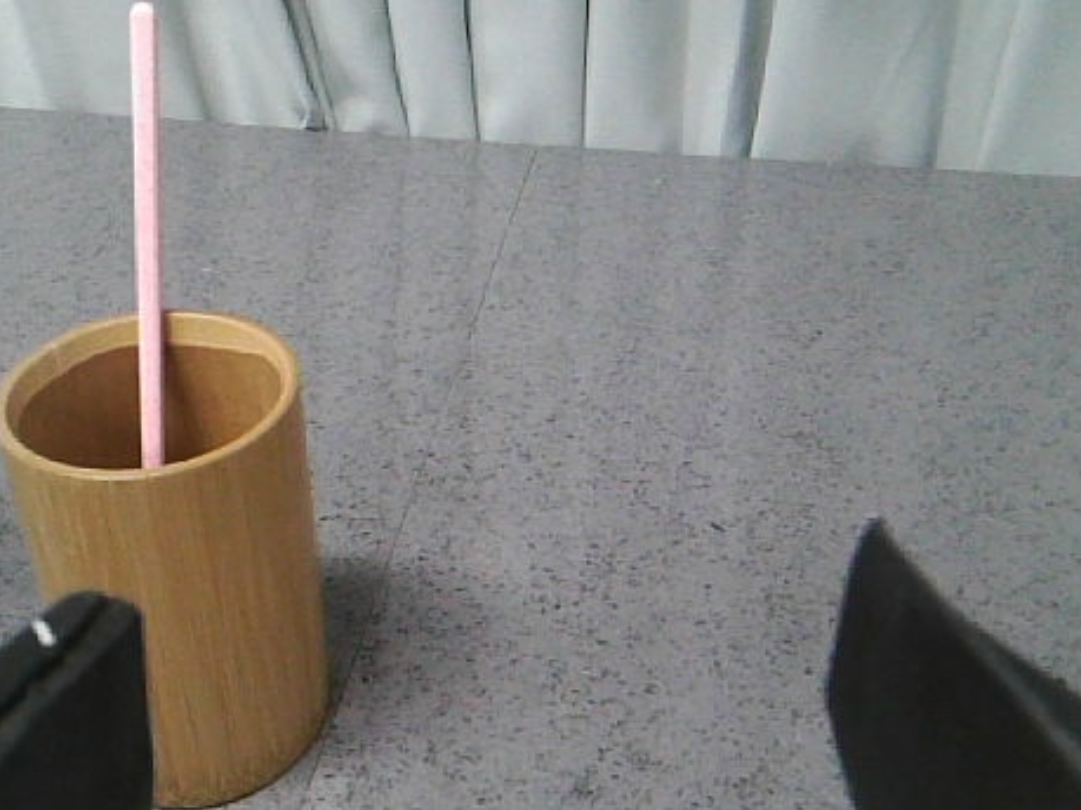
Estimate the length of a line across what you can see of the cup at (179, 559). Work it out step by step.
Physical size ≈ 7.6 cm
Endpoints: (38, 575), (314, 545)
Apparent size = √((314 − 38)² + (575 − 545)²) = 278 px
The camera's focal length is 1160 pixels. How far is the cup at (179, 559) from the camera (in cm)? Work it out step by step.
Distance = focal length × physical size ÷ apparent size = 1160 × 7.6 ÷ 278 = 31.7 cm
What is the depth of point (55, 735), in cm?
9.4
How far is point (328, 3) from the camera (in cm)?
74.6
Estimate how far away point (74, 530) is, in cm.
29.9
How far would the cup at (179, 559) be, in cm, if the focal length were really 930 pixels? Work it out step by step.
Distance = focal length × physical size ÷ apparent size = 930 × 7.6 ÷ 278 = 25.4 cm
